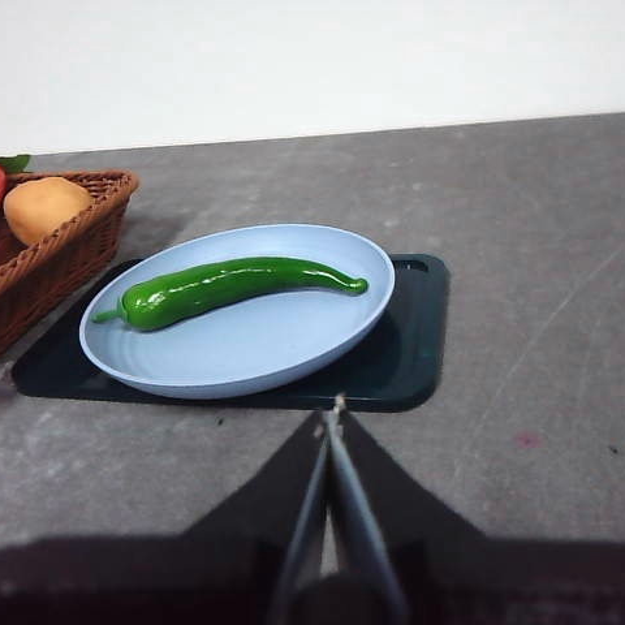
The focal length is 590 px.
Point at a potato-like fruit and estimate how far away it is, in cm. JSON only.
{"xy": [39, 205], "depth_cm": 47.2}
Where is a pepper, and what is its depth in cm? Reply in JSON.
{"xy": [179, 296], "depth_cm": 38.2}
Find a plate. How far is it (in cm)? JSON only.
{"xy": [259, 344], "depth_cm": 36.4}
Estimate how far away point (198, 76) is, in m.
0.722
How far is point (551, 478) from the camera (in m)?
0.258
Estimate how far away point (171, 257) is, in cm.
43.2
